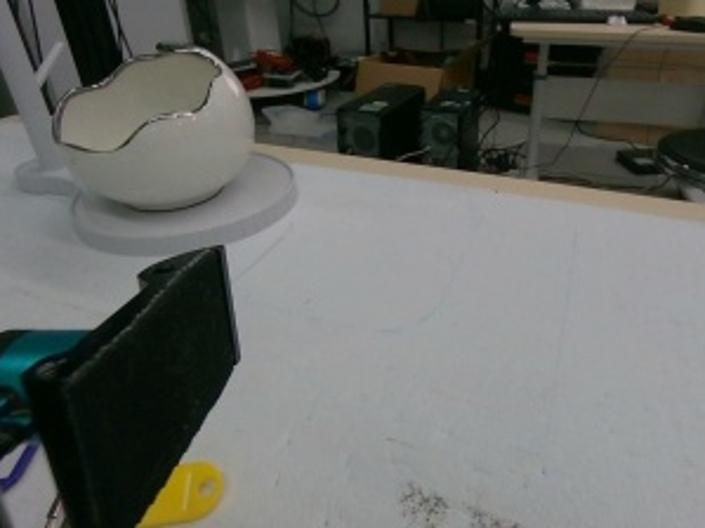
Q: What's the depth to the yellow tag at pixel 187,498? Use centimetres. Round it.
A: 19 cm.
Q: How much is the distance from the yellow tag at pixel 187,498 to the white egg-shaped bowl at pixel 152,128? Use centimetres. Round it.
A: Close to 23 cm.
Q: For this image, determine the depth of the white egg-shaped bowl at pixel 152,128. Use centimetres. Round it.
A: Close to 32 cm.
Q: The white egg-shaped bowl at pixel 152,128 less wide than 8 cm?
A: No.
